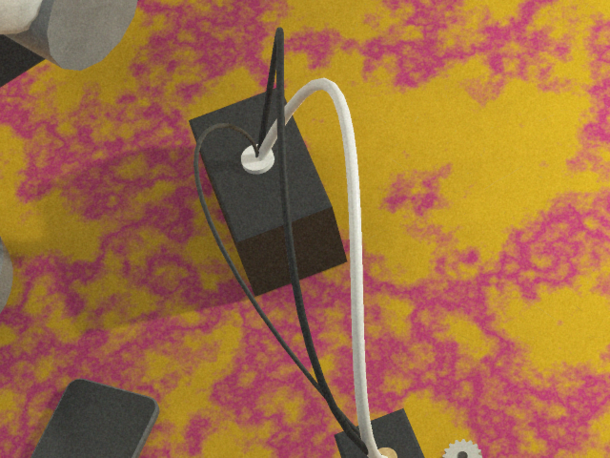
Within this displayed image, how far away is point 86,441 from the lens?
1.547m

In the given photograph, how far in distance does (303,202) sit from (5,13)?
26.6 cm

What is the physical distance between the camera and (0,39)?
3.087 metres

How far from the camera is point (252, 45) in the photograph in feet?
5.751

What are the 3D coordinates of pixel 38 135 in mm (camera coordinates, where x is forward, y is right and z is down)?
(1736, -223, -78)

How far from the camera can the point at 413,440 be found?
4.533ft

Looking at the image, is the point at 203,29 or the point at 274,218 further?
the point at 203,29

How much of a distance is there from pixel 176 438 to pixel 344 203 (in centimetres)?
23.8

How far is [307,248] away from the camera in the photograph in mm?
1577

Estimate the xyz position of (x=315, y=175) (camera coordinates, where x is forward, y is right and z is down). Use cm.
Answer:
(156.4, 0.8, -4.1)

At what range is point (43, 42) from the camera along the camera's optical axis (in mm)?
1609

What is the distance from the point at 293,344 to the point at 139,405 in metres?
0.125

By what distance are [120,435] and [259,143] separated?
0.794 feet

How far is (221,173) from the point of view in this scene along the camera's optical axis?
1.581 m

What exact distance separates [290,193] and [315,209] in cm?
2.5

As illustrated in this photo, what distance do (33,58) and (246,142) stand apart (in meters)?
1.514

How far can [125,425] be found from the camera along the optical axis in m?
1.550

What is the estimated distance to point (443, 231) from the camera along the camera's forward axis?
1611 mm

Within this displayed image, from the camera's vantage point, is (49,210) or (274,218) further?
(49,210)

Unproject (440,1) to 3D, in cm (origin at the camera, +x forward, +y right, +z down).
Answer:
(174.5, 11.4, -19.1)
